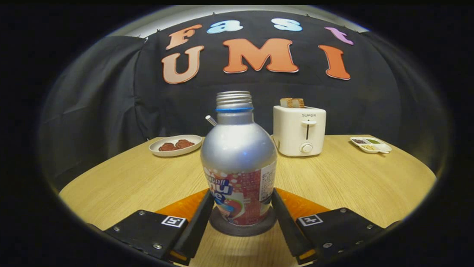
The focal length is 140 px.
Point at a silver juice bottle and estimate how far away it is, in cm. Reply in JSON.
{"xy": [239, 150], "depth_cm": 9.9}
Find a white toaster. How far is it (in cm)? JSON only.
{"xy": [298, 122], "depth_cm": 33.5}
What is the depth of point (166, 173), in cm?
33.3
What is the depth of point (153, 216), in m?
0.072
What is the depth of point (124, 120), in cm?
72.2
